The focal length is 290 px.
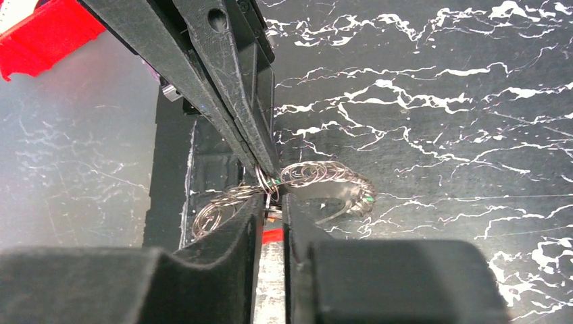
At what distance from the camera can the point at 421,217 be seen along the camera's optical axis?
0.32 metres

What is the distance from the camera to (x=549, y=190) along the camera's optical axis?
1.022ft

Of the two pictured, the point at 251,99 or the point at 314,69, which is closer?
the point at 251,99

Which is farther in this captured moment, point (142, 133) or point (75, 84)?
point (75, 84)

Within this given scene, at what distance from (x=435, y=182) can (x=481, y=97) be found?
0.410ft

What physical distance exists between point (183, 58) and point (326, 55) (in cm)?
31.1

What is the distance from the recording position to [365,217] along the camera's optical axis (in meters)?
0.33

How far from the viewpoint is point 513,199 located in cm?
31.4

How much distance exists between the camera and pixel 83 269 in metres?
0.03

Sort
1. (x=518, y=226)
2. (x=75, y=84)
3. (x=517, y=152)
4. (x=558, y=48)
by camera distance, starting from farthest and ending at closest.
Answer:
(x=75, y=84) > (x=558, y=48) > (x=517, y=152) > (x=518, y=226)

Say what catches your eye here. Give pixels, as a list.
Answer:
- keyring (269, 191)

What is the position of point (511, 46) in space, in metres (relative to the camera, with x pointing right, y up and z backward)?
(0.286, 0.151, -0.369)

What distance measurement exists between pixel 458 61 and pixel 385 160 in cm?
16.6

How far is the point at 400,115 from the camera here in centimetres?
36.3

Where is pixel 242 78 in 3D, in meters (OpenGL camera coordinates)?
(-0.021, 0.041, -0.139)

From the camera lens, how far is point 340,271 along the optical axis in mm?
32

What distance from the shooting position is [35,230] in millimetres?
395

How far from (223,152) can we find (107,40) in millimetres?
304
